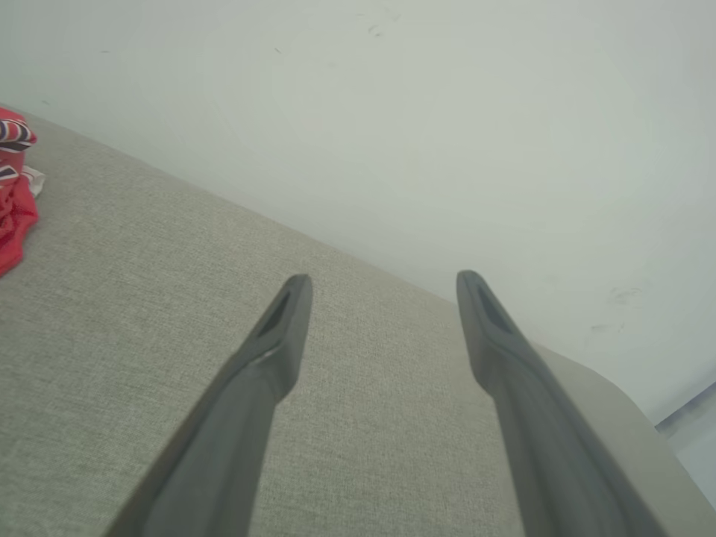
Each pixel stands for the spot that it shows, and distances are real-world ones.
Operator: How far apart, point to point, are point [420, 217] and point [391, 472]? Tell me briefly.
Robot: As the crow flies, point [420, 217] to point [391, 472] is 18.4in.
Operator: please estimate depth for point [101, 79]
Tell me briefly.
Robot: Point [101, 79] has a depth from the camera of 21.1in.
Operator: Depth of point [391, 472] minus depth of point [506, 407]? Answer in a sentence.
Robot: The depth gap between point [506, 407] and the farther point [391, 472] is 7.2in.
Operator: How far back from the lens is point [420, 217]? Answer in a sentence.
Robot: From where the picture was taken, point [420, 217] is about 25.5in away.
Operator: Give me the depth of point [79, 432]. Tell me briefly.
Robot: From the viewpoint of this photo, point [79, 432] is 7.5in away.
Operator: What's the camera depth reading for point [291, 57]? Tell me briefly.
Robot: The z-distance from the camera to point [291, 57] is 20.5in.
